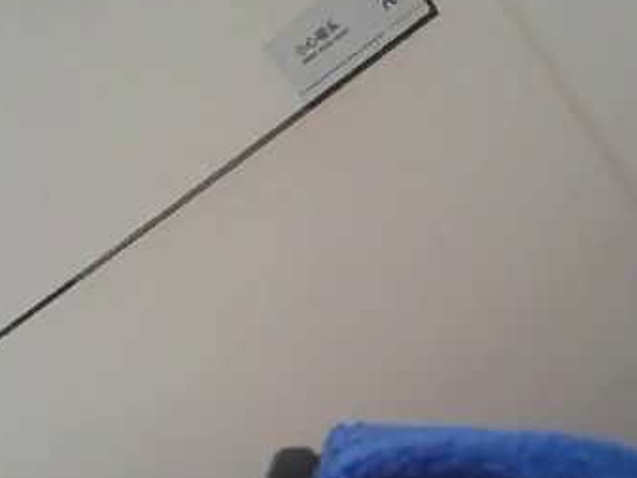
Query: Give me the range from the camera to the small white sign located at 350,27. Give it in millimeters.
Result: 889 mm.
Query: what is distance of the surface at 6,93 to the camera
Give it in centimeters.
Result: 88.7 cm.
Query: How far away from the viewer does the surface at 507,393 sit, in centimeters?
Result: 101.8 cm.
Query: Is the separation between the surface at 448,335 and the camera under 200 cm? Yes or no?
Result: Yes.
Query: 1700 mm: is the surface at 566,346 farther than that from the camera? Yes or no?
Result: No.
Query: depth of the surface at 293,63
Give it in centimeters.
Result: 89.6 cm.
